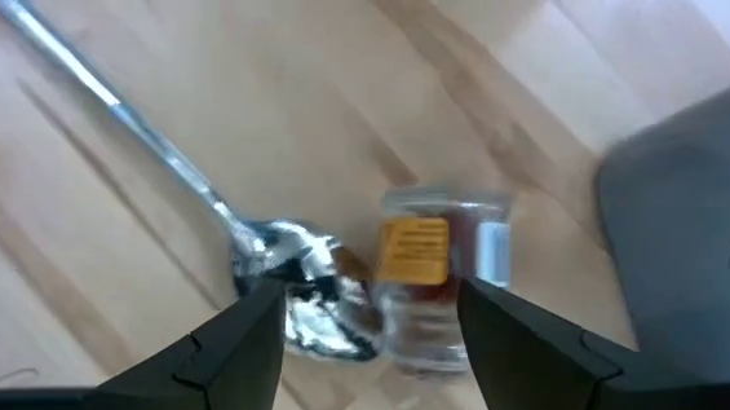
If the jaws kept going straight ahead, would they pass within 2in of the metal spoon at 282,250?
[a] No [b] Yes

b

